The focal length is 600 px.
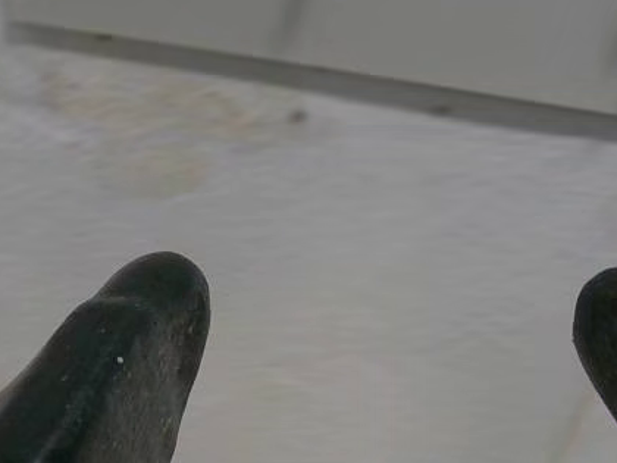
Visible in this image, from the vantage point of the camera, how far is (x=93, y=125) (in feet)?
0.656

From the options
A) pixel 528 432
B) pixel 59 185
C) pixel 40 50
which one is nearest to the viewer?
pixel 40 50

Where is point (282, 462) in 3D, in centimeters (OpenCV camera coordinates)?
(-1.2, 11.1, 28.6)

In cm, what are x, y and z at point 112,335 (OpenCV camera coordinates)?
(-2.3, 1.2, 7.1)

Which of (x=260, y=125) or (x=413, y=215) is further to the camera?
(x=413, y=215)

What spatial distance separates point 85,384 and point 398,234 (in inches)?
7.11

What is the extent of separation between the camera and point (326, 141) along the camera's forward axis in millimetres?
212

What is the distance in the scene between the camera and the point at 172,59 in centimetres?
19.2

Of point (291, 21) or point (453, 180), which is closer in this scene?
point (291, 21)

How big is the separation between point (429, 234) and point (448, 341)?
0.192 feet

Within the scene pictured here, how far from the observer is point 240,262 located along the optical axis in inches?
9.09

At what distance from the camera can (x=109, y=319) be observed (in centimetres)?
7.5

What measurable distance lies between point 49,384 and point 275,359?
0.196 metres

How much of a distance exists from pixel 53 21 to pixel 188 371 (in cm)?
13.6

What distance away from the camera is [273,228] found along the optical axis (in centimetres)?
22.6

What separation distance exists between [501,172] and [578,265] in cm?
6.4

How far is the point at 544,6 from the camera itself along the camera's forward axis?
0.637 feet

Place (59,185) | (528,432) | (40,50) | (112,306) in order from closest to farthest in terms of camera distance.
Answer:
(112,306) < (40,50) < (59,185) < (528,432)

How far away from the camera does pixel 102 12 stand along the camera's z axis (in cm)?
18.3

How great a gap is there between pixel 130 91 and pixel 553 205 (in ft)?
0.543

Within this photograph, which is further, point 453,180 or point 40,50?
point 453,180

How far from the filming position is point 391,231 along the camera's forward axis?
9.17 inches

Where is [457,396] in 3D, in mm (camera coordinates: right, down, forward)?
(72, 79, 281)
